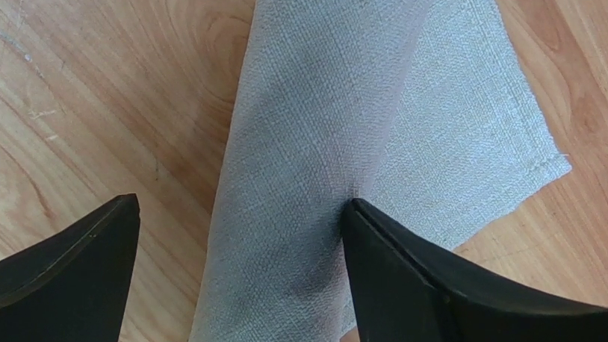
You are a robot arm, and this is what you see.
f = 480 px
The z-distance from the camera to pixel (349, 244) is 143 mm.
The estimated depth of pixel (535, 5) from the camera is 190 mm.
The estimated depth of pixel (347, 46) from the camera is 138 mm.
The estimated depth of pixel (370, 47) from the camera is 143 mm.
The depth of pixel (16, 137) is 138 mm.
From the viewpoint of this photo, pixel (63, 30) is 135 mm away.
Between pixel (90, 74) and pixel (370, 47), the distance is 85 mm.
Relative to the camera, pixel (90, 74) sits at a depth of 141 mm.
